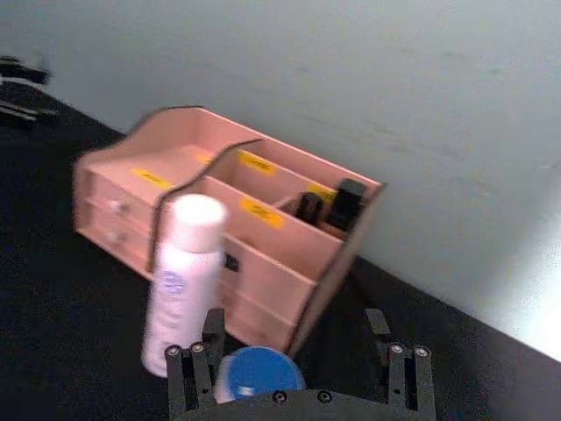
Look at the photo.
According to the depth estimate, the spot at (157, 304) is two hundred forty-one millimetres from the camera.
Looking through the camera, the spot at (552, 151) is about three hundred seventy-six millimetres away.
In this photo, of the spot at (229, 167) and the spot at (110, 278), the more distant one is the spot at (229, 167).
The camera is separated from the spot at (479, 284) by four hundred fifty-five millimetres.
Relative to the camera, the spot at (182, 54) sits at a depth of five hundred seventy-three millimetres.
